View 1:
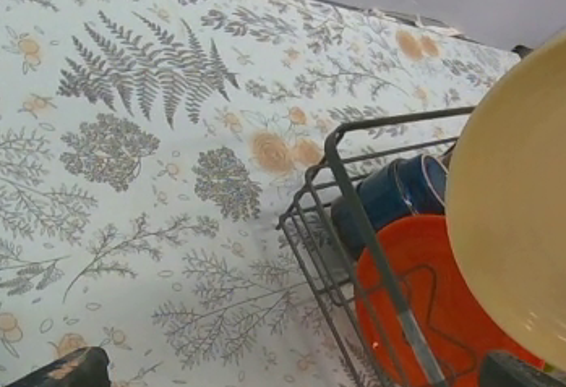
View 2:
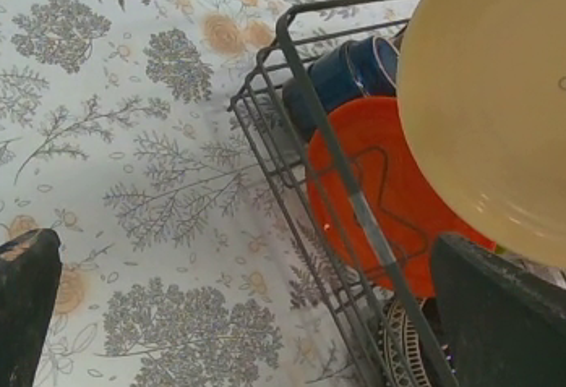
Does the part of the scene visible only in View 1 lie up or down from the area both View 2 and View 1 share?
up
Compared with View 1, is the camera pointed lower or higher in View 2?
lower
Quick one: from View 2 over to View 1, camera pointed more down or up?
up
